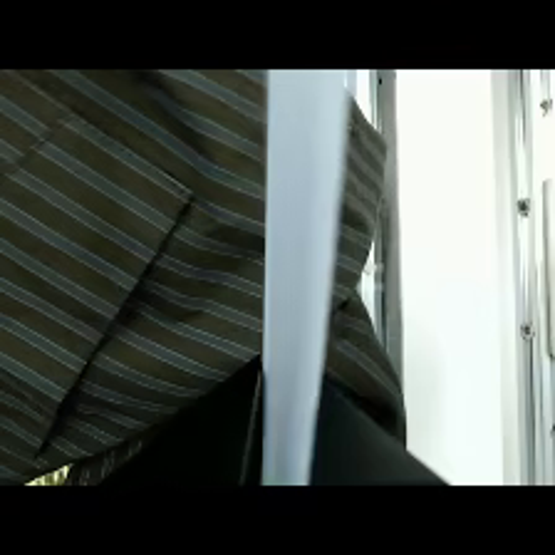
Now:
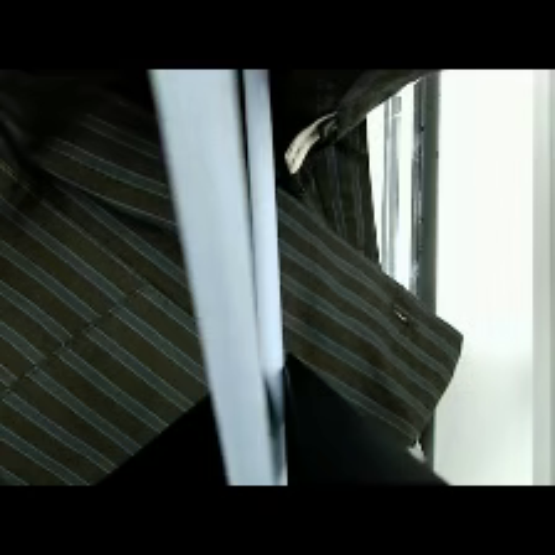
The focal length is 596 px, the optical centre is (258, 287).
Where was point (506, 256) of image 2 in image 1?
[472, 184]
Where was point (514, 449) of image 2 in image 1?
[482, 372]
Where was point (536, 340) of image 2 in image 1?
[502, 266]
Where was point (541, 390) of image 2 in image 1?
[507, 314]
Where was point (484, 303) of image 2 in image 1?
[451, 231]
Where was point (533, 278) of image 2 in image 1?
[499, 205]
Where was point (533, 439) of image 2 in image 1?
[501, 362]
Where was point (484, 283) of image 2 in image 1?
[451, 211]
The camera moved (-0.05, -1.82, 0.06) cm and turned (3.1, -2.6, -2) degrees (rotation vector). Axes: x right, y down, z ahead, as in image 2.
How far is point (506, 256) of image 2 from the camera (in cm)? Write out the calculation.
In image 1: (472, 184)
Lens distortion: small
With the camera's turn undone = (472, 184) rotated by (-3.1, 2.6, 2) degrees = (504, 223)
Shift in y = 223 − 256 = -33 px
Pixels from centre = 223 − 287 = -64 px
Depth = (focal length × move down − pixels from centre × move ahead) ÷ shift = (596 × (-1.82) − (-64) × 0.06) ÷ (-33) = (-1084.72 − (-3.84)) ÷ (-33) = -1080.88 ÷ (-33) = 32.8 cm
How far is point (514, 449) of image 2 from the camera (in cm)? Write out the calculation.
In image 1: (482, 372)
Lens distortion: small
With the camera's turn undone = (482, 372) rotated by (-3.1, 2.6, 2) degrees = (512, 416)
Shift in y = 416 − 449 = -33 px
Pixels from centre = 416 − 287 = 129 px
Depth = (focal length × move down − pixels from centre × move ahead) ÷ shift = (596 × (-1.82) − 129 × 0.06) ÷ (-33) = (-1084.72 − 7.74) ÷ (-33) = -1092.46 ÷ (-33) = 33.1 cm
